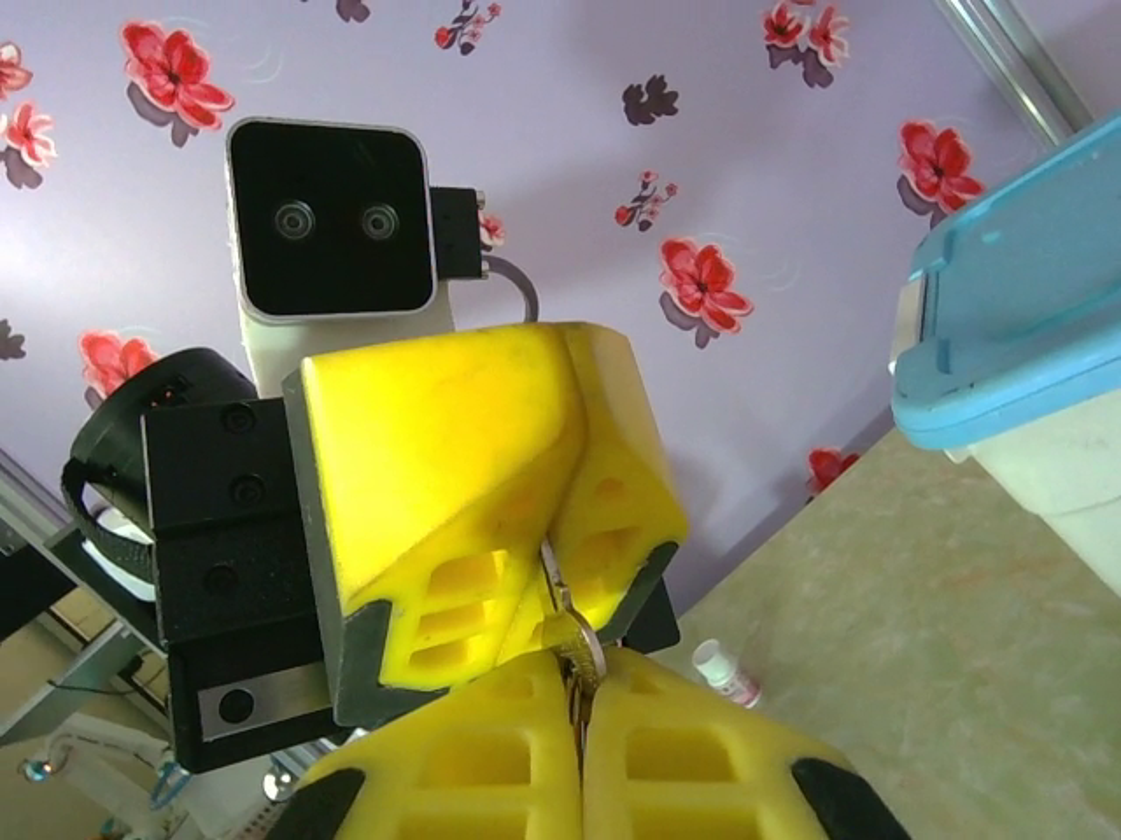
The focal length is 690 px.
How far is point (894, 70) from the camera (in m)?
0.69
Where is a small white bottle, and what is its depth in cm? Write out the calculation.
Position in the image: (722, 672)
Edges: (698, 647), (755, 704)
Size in pixels = √((755 − 698)² + (704 − 647)²) = 81 px
True size ≈ 5.8 cm
Distance = focal length × true size / size in pixels = 690 × 5.8 / 81 = 49.4 cm
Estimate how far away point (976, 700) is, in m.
0.38
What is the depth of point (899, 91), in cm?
69.7
